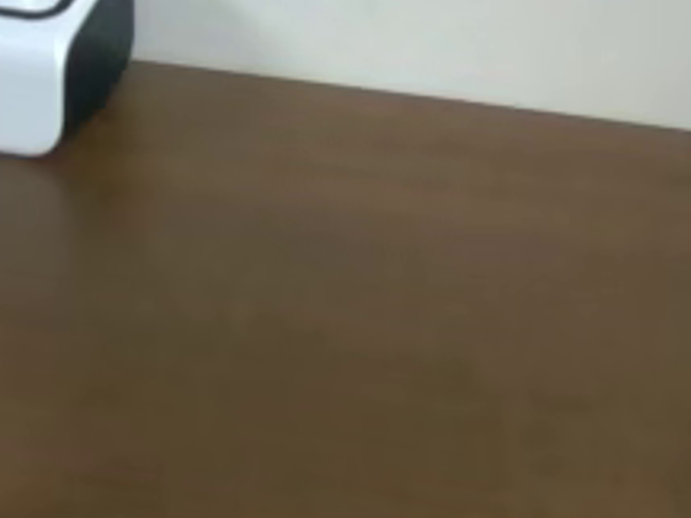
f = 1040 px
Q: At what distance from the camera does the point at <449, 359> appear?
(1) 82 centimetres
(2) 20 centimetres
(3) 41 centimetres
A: (3)
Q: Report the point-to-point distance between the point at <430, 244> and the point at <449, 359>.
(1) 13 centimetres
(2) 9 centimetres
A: (2)
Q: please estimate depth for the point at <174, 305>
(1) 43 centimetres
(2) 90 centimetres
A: (1)
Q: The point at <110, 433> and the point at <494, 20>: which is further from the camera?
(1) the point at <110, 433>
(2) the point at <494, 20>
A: (2)
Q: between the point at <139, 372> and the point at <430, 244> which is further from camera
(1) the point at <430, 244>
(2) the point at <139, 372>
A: (1)
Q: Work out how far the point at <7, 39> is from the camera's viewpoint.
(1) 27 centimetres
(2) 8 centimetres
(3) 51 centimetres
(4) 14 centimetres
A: (3)
